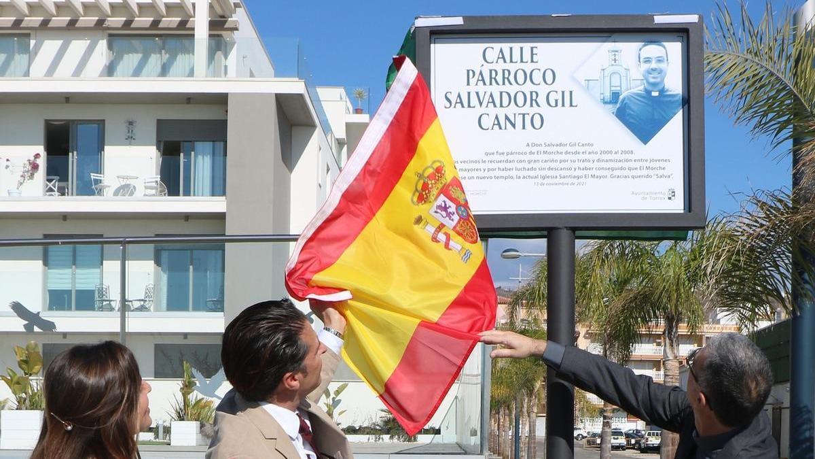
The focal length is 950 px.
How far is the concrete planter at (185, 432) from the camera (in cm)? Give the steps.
Edge pixels: (169, 443), (205, 443)
True span ~ 22.8 cm
Span in pixels = 205 - 169 = 36 px
Distance = focal length * true span / span in pixels = 950 * 22.8 / 36 = 601.7 cm
